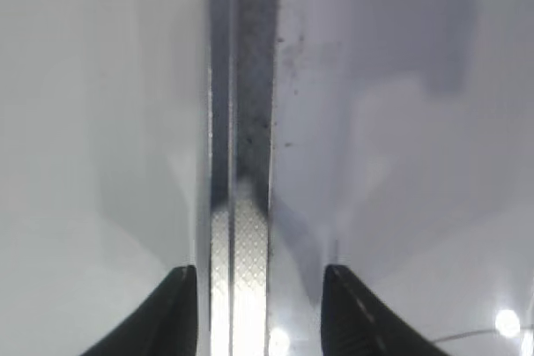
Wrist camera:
distance camera to the grey frame strip seen at x=239, y=277	12 cm.
